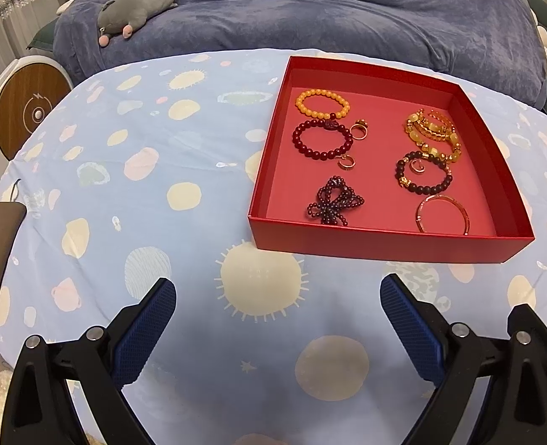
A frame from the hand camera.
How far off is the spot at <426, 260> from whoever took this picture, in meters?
0.181 m

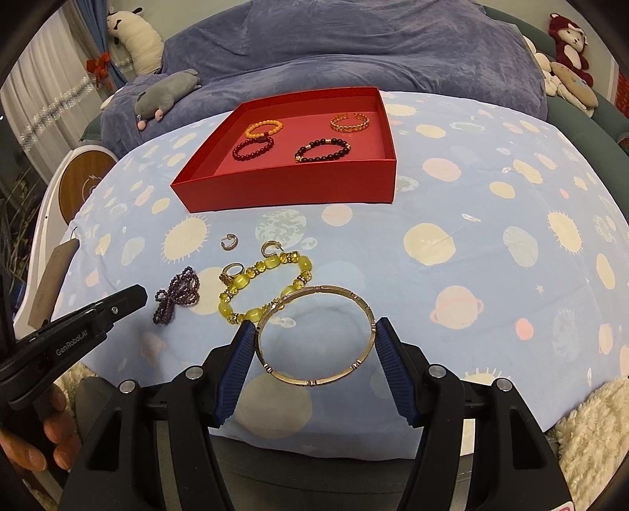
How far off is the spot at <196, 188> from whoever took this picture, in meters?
0.233 m

